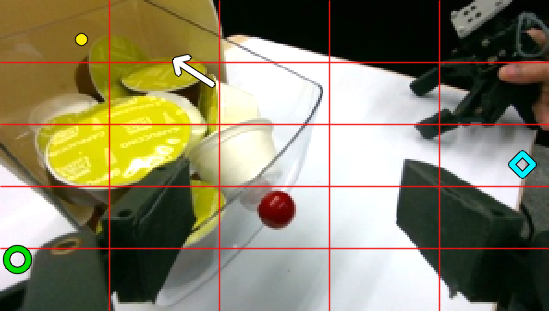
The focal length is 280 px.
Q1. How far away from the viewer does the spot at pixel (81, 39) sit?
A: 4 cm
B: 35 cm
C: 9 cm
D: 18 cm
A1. D

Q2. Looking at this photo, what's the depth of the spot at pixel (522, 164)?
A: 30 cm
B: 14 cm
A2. A

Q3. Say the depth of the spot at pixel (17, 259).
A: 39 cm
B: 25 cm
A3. B

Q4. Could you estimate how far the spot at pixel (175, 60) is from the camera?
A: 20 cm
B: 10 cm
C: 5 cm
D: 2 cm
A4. A

